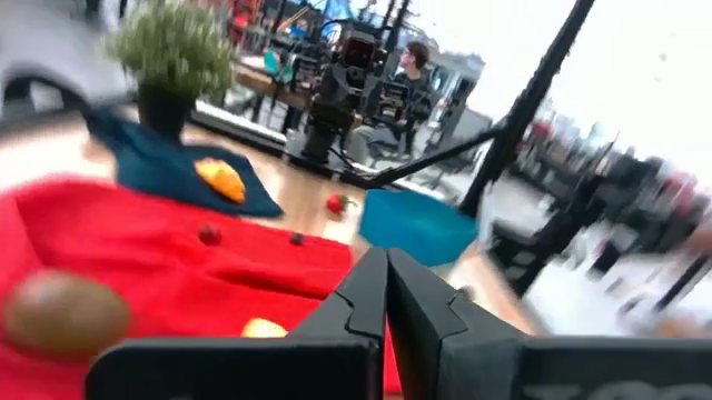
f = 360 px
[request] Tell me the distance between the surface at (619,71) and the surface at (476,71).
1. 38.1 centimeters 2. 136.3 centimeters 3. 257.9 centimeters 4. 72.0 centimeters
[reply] 2
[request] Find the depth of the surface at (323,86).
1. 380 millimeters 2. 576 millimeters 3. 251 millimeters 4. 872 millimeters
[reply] 2
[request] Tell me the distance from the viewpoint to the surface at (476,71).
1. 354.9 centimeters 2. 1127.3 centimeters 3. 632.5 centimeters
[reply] 1
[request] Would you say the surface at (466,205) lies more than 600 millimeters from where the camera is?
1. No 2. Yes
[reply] 2
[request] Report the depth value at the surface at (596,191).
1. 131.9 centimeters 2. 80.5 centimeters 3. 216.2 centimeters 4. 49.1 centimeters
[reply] 2
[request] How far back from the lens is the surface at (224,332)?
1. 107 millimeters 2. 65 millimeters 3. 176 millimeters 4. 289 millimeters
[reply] 4
